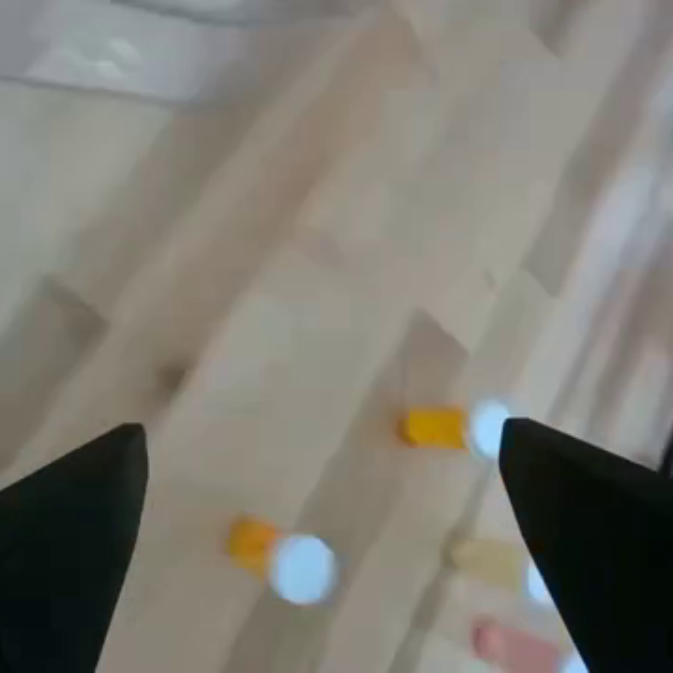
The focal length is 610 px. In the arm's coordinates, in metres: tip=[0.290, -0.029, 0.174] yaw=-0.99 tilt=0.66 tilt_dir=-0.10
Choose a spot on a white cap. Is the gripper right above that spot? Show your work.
White cap: pixel (300, 569)
Going straight down, the gripper lands at: (111, 436)
Error right in the picture ≈ 0.061 m
Error up in the picture ≈ -0.051 m
Picture right, in the arm's axes = (cos(yaw), sin(yaw)) = (cos(-0.99), sin(-0.99)) = (0.549, -0.836)
Picture up, in the arm's axes = (-sin(yaw), cos(yaw)) = (0.836, 0.549)
Move = error right × picture right + error up × picture up = 0.061 × (0.549, -0.836) + (-0.051) × (0.836, 0.549) = (-0.009, -0.079) m
Goal = tip + move = (0.290, -0.029) + (-0.009, -0.079) = (0.281, -0.108) m
Length of the move = √((-0.009)² + (-0.079)²) = 0.080 m
Lined up (within 0.02 m)? 0.080 ≥ 0.02, so no
